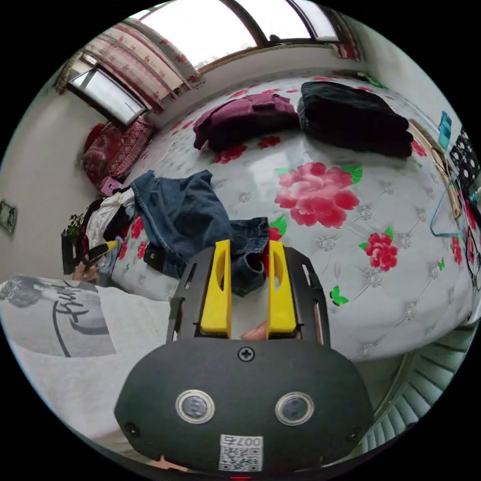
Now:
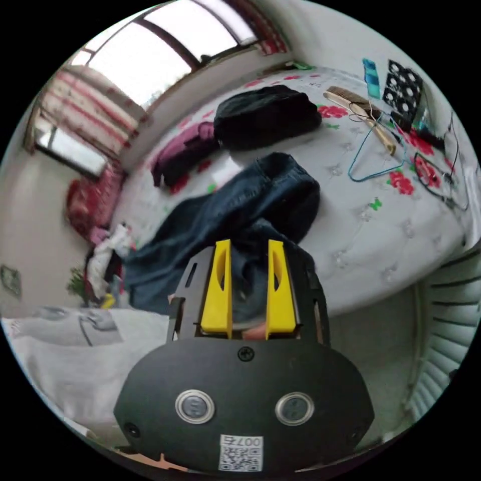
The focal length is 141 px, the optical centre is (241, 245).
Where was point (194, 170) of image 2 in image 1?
[253, 143]
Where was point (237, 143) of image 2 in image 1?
[325, 131]
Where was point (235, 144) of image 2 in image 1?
[322, 132]
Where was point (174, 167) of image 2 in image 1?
[231, 130]
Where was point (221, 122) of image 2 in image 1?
[318, 101]
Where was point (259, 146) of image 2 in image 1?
[348, 147]
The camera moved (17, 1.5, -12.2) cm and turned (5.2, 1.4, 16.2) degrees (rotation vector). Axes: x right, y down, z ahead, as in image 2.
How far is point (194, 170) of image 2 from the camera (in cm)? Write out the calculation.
Same point in image 1: (253, 143)
Lens distortion: too large to triangulate
Depth by eye: about 66.2 cm
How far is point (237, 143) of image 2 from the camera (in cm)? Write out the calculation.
Same point in image 1: (325, 131)
Lens distortion: too large to triangulate
Depth by eye: about 47.3 cm
